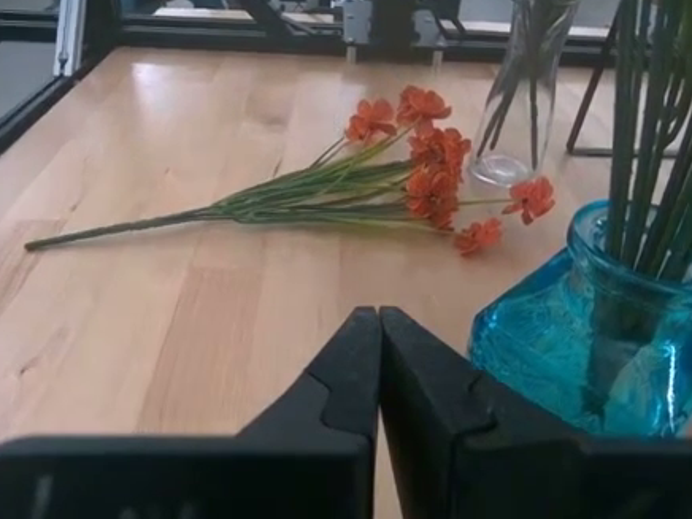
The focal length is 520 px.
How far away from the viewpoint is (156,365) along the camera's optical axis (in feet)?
0.85

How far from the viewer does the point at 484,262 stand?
0.34 meters

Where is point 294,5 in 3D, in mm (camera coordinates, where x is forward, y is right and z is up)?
(659, -67, 330)

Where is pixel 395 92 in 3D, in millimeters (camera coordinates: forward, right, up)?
(547, 53, 178)

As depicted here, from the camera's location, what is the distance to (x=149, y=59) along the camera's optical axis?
0.59m

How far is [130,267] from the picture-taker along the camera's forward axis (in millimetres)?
314

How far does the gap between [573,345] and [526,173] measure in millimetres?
306

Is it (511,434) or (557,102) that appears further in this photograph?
(557,102)

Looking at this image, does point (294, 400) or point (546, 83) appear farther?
point (546, 83)

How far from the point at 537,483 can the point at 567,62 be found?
2.313ft

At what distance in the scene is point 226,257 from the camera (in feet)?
1.07

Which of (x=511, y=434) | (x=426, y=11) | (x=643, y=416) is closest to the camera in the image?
(x=511, y=434)

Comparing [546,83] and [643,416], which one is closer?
[643,416]

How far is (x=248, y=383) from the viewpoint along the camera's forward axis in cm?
25.5

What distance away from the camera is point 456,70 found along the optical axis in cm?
61.3

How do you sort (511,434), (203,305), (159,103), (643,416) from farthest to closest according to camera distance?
(159,103), (203,305), (643,416), (511,434)

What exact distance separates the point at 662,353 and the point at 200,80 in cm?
52.0

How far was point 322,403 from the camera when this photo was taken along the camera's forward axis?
65 millimetres

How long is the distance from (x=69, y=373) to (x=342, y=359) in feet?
0.74

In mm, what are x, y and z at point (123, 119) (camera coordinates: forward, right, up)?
(470, -207, 130)

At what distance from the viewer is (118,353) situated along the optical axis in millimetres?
263

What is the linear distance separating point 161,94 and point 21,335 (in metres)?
0.33

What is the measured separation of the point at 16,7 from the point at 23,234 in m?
0.48
